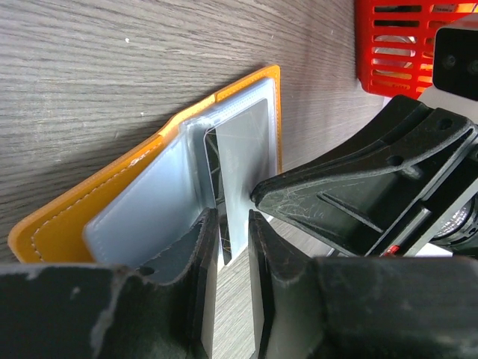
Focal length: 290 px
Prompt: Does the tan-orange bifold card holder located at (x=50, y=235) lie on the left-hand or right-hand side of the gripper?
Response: left

